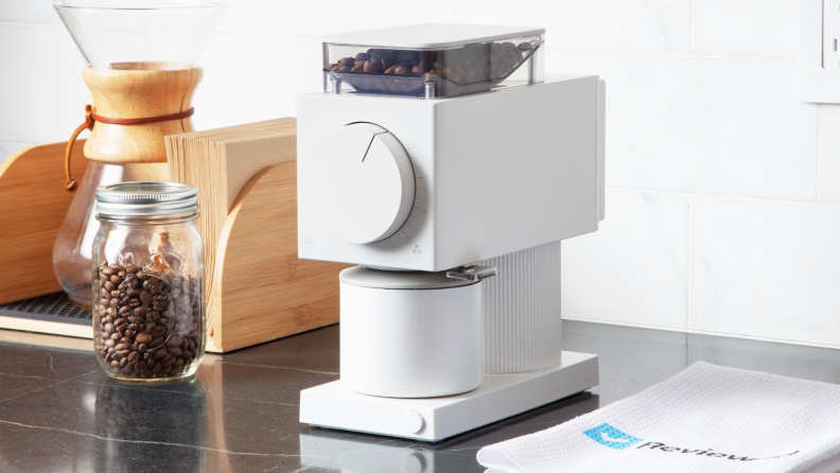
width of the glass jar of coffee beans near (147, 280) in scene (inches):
3.0
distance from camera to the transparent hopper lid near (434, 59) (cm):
104.7
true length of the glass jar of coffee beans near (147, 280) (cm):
13.8
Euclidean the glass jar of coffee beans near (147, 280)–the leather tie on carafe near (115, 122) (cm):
19.3
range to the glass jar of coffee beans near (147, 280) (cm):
119.8
